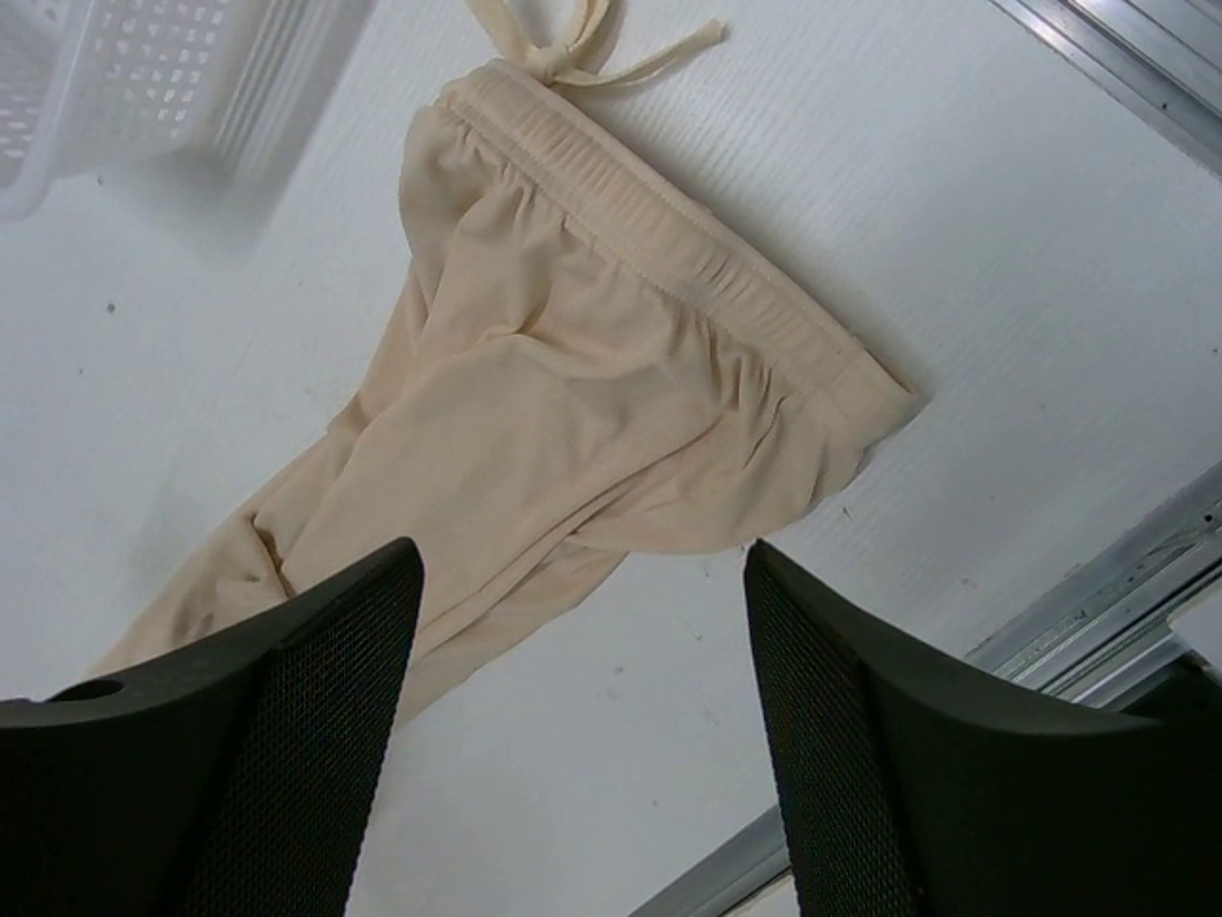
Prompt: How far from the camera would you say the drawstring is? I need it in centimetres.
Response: 31.4 cm

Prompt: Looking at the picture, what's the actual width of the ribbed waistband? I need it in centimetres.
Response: 3.3 cm

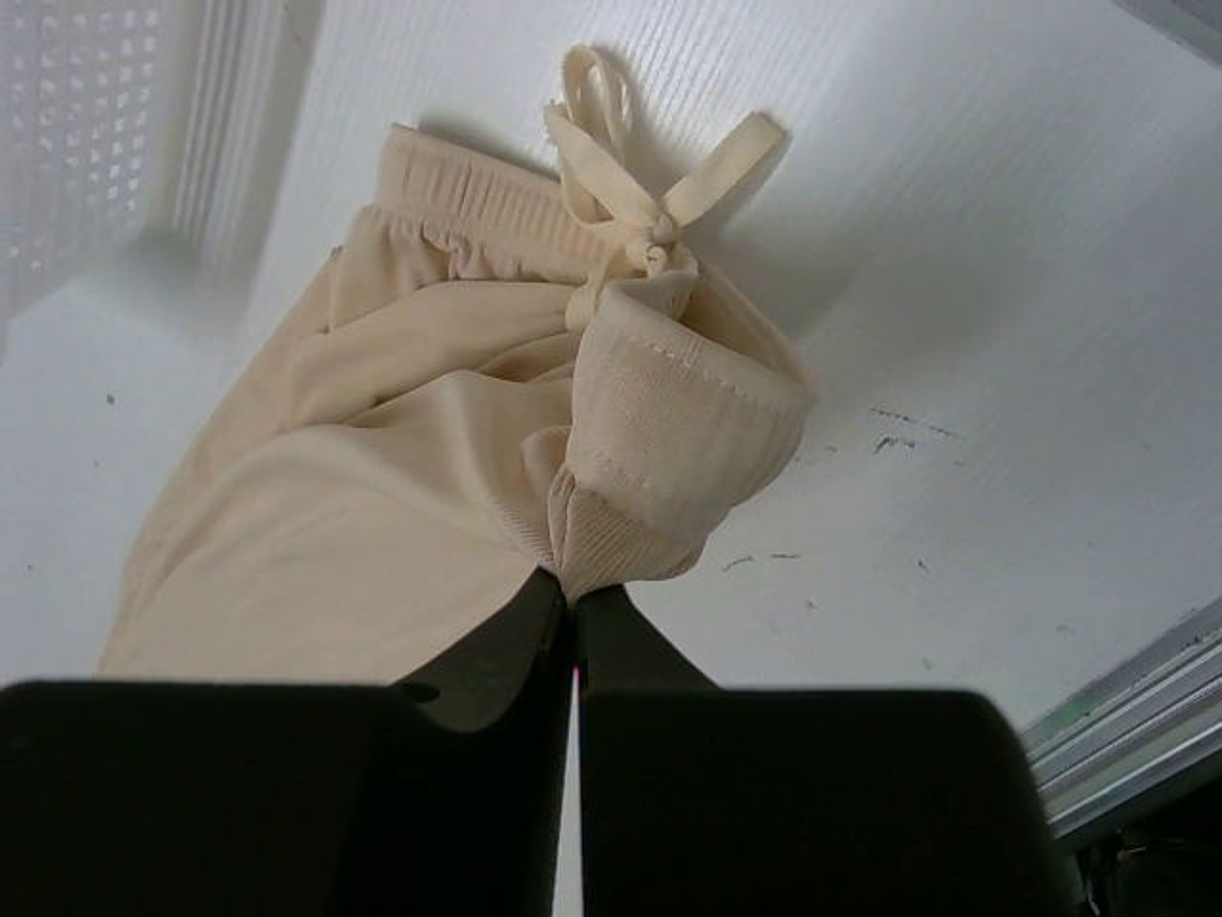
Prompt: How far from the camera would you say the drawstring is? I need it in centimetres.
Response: 26.3 cm

